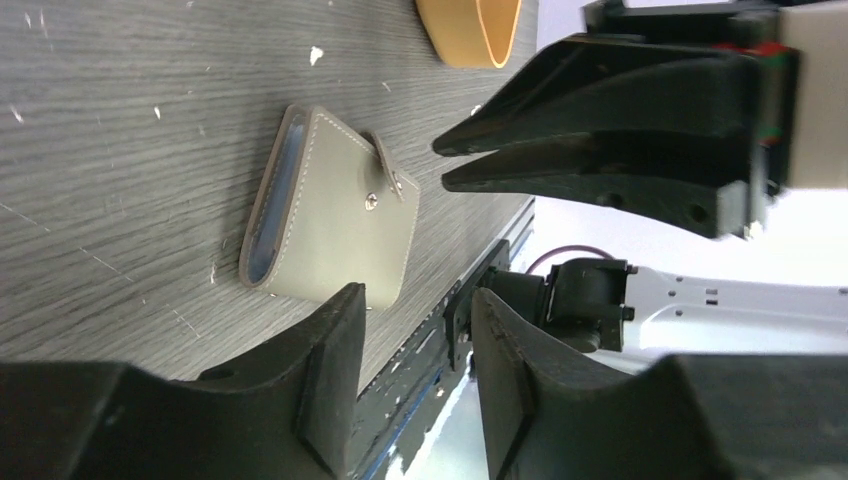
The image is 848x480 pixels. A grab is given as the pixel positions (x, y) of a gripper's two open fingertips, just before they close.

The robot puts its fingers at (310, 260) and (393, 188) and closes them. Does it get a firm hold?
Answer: No

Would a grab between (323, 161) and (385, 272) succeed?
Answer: No

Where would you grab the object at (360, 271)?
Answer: [[333, 291], [368, 125]]

